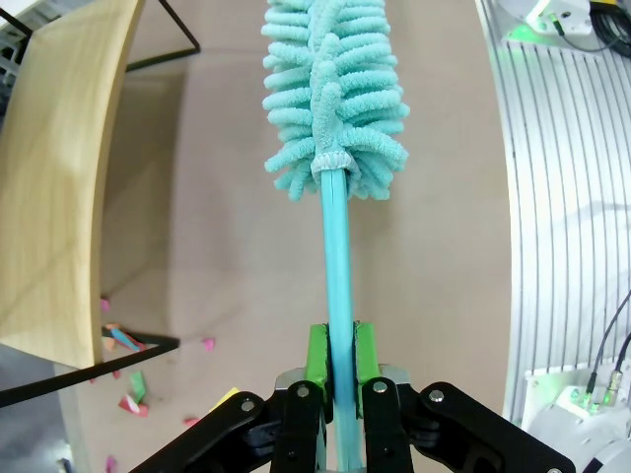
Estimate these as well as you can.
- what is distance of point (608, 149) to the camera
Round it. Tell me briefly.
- Around 49 centimetres.
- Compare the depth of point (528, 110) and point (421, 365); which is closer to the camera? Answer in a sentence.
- Point (421, 365) is nearer.
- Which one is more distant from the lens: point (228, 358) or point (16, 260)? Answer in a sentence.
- Point (228, 358) is the farther one.
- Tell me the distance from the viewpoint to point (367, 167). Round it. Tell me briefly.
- 14 centimetres.
